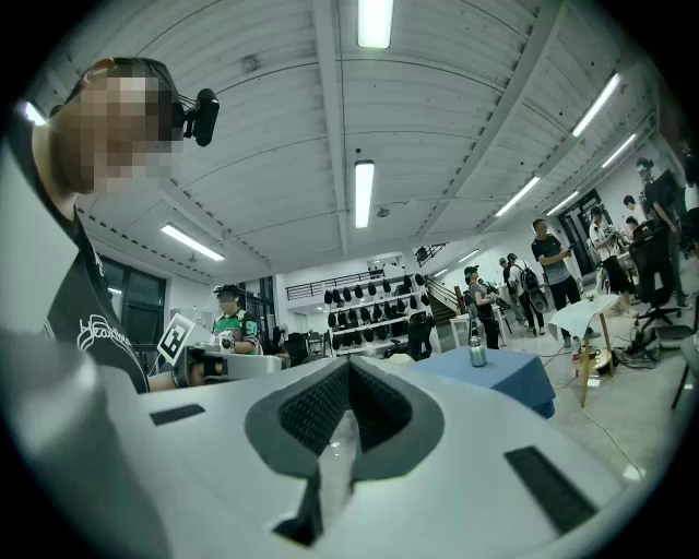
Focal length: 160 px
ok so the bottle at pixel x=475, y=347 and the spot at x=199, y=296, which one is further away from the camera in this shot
The spot at x=199, y=296, I'd say.
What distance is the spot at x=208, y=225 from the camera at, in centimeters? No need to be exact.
Looks like 186 cm.
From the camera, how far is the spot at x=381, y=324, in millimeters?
Looks like 2877 mm.
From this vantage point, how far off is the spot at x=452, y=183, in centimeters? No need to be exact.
221 cm or so.
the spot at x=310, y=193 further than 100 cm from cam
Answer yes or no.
yes
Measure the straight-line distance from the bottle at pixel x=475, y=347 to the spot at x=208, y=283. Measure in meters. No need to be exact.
My estimate is 5.21 m.
